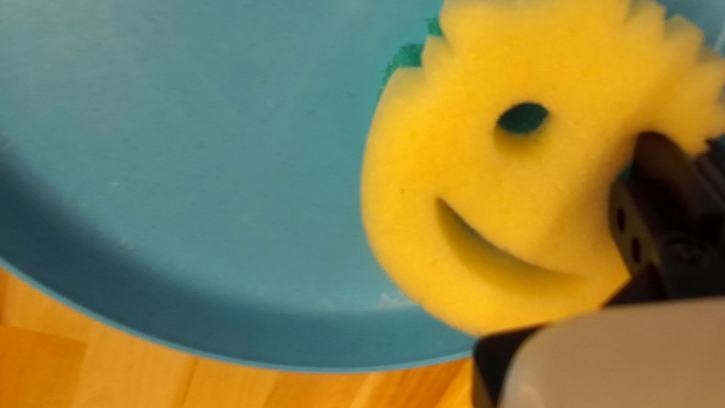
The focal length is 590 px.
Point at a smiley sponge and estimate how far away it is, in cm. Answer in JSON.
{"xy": [557, 66], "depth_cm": 13.8}
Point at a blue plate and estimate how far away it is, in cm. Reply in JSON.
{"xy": [157, 28], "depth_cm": 16.1}
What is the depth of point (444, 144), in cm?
14.7
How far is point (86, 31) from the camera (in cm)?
15.9
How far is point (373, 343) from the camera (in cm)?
21.2
